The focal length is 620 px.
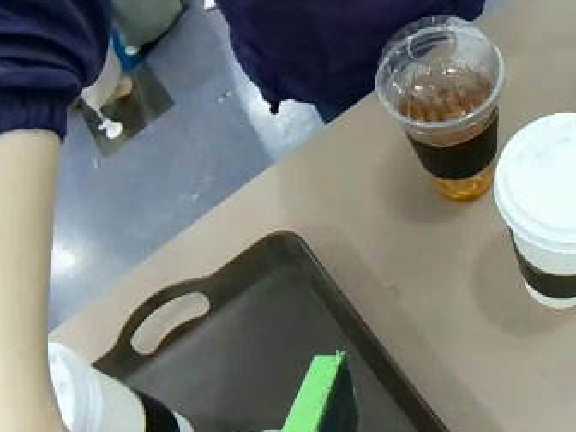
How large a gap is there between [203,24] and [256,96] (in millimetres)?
453

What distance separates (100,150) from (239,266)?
1.614m

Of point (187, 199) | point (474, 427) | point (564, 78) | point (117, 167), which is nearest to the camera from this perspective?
point (474, 427)

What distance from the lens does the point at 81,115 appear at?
215.3cm

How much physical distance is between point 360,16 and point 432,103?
26.8 centimetres

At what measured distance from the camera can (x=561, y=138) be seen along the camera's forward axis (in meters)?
0.340

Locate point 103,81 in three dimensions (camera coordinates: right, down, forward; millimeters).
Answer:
(-615, -429, 1958)

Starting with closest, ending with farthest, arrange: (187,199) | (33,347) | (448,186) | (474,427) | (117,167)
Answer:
1. (33,347)
2. (474,427)
3. (448,186)
4. (187,199)
5. (117,167)

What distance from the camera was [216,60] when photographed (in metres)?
2.028

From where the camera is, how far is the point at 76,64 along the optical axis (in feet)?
1.279

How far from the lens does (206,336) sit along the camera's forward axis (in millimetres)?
554

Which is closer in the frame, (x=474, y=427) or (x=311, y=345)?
(x=474, y=427)

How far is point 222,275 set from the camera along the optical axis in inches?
21.73

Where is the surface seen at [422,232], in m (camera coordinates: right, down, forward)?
(0.116, 0.015, 0.530)

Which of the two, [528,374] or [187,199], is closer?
[528,374]

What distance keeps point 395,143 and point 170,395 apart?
314 millimetres

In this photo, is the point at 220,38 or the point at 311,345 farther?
the point at 220,38

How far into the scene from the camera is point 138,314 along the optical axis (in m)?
0.553

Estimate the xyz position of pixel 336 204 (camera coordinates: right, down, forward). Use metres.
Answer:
(0.045, -0.010, 0.573)

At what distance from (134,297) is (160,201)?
1262 millimetres

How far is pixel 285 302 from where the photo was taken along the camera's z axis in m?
0.543

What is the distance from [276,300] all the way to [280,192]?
0.363 ft

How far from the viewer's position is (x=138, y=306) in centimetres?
59.7
